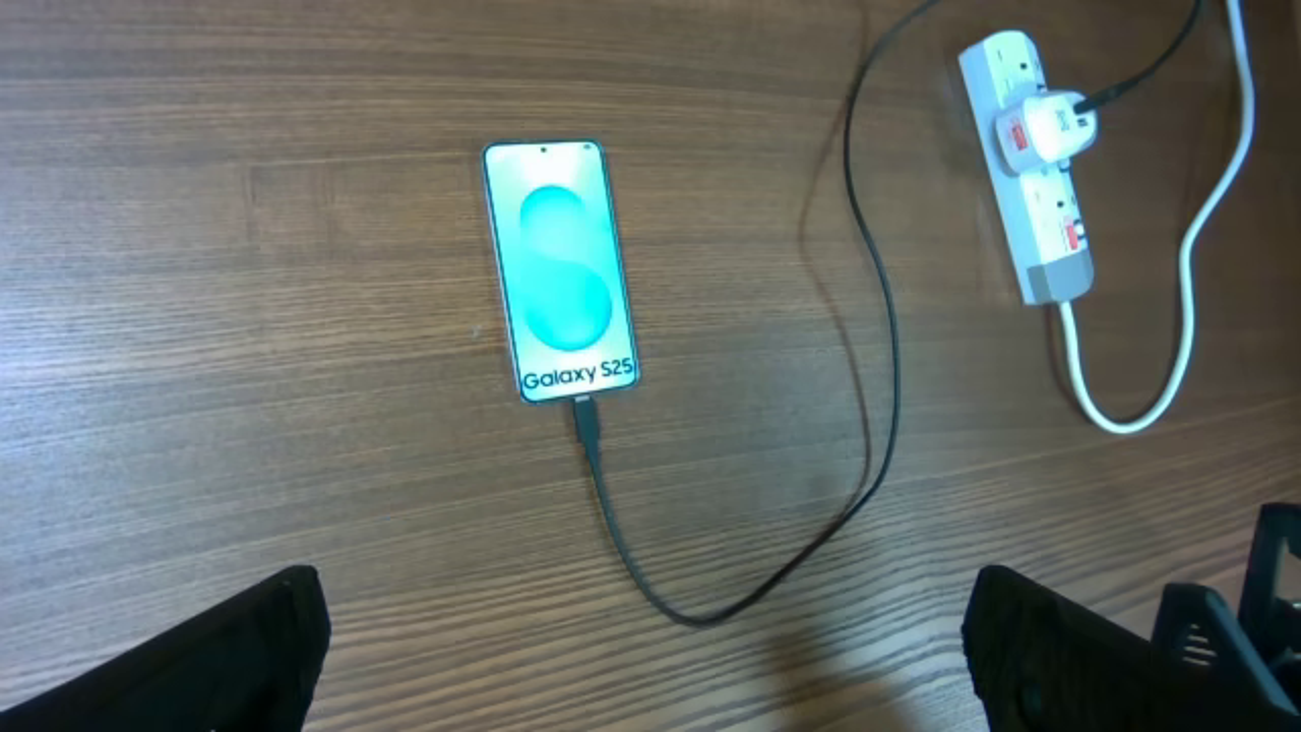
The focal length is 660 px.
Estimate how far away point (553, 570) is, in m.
0.370
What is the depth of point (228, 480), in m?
0.316
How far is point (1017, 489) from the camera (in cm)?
50.0
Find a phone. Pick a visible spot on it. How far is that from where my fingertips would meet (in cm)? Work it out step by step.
Where the fingertips would meet: at (645, 601), depth ≈ 9.5 cm
Phone: at (543, 175), depth ≈ 37.3 cm
Ahead = object depth − fingertip depth = 37.3 − 9.5 = 27.8 cm
Right of the fingertips ≈ -6.0 cm
Down from the fingertips ≈ -14.2 cm
Total distance = √(ahead² + right² + down²) = √(27.8² + (-6.0)² + (-14.2)²) = 31.8 cm
